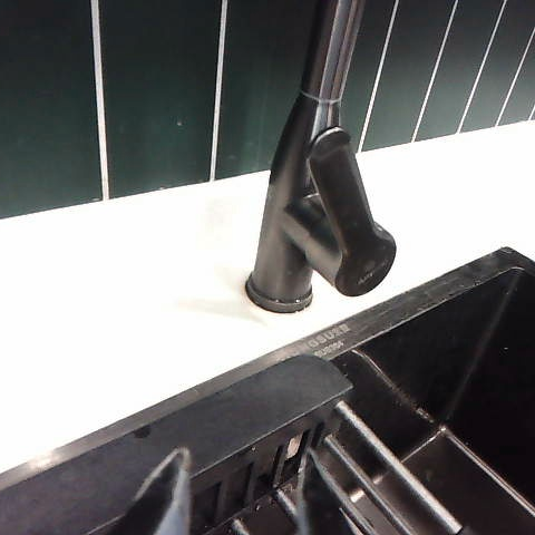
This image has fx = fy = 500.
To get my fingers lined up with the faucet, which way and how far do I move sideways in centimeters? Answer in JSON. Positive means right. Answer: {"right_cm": 2.1}
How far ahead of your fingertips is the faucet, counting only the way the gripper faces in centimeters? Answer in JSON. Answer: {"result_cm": 19.2}
